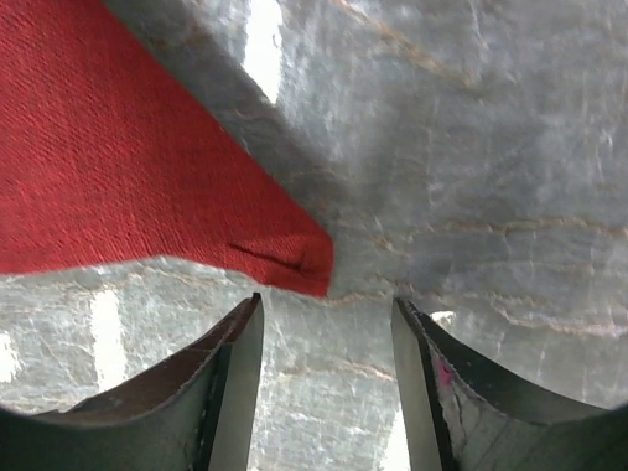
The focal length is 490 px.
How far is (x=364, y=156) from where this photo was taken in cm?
13.4

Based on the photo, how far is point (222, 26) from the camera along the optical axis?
0.128 metres

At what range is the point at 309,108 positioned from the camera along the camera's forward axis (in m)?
0.132

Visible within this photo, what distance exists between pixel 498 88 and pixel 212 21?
7.6 cm

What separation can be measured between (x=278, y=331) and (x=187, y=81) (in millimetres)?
85

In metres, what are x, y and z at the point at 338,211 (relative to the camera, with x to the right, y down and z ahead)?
(0.007, -0.007, 0.142)

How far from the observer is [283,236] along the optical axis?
0.448 feet

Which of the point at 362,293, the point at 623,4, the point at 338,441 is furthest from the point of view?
the point at 338,441

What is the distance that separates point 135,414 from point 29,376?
175mm

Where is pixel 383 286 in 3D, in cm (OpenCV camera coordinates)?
(2.1, 1.6, 14.9)

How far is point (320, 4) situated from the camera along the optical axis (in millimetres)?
120

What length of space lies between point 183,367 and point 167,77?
7.4 cm

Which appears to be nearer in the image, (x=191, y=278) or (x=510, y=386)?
(x=510, y=386)

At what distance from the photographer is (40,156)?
0.407 feet

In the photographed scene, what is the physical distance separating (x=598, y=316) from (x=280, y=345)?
0.101 m

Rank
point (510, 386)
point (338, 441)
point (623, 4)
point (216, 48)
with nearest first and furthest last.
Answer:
point (510, 386) → point (623, 4) → point (216, 48) → point (338, 441)

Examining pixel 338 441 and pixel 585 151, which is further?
pixel 338 441

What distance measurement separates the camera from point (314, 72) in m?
0.128

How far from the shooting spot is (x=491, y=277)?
0.456 ft

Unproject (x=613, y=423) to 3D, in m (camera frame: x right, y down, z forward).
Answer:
(0.024, 0.015, 0.037)

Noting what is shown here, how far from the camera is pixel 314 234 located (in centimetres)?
13.9

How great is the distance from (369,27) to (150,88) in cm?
5.7
